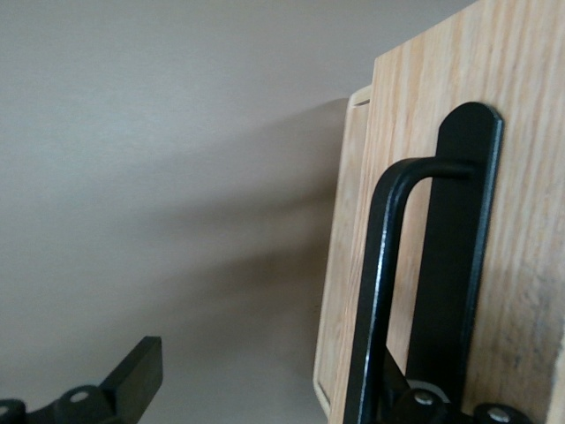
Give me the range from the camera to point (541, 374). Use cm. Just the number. 10
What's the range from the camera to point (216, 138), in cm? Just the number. 35
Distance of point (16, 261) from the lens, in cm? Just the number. 32
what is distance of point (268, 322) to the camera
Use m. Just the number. 0.40
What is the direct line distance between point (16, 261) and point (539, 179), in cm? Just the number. 40
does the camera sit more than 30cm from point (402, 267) no
